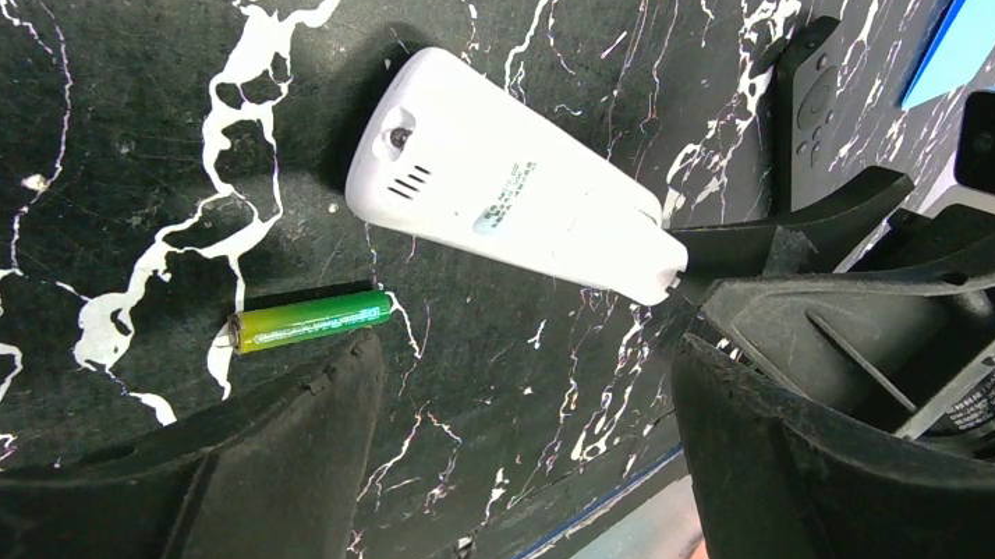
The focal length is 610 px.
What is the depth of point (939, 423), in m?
0.228
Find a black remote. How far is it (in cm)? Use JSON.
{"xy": [804, 70], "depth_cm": 27.0}
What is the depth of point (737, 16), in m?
0.235
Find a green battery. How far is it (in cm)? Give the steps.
Location: (280, 325)
Endpoints: (230, 335), (390, 301)
Span in the image = sqrt((390 - 230)^2 + (335 - 301)^2) = 164 px
Real span: about 4.3 cm
Distance from the camera = focal length * real span / span in the image = 610 * 4.3 / 164 = 16.0 cm
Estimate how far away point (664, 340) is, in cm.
36.1
